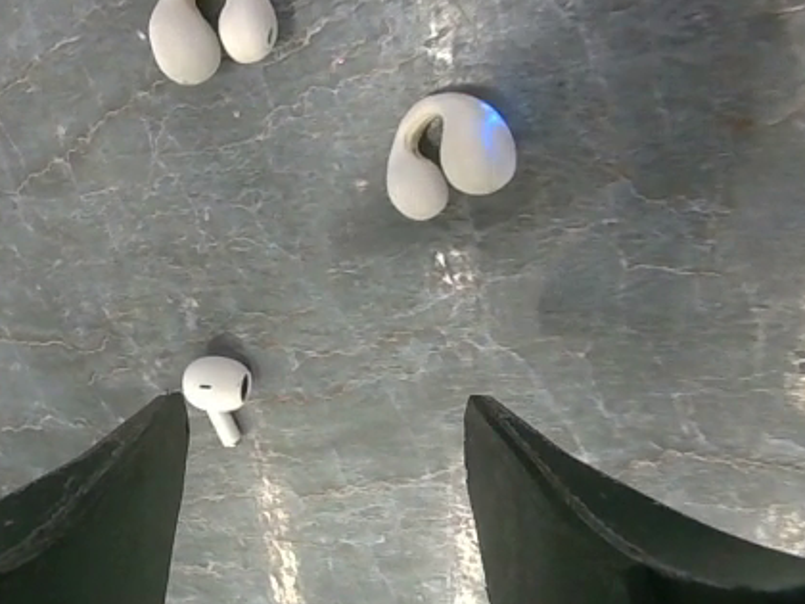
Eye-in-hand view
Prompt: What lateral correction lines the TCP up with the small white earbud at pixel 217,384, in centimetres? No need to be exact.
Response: 3 left

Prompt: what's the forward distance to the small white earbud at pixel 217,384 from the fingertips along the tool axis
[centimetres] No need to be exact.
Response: 3

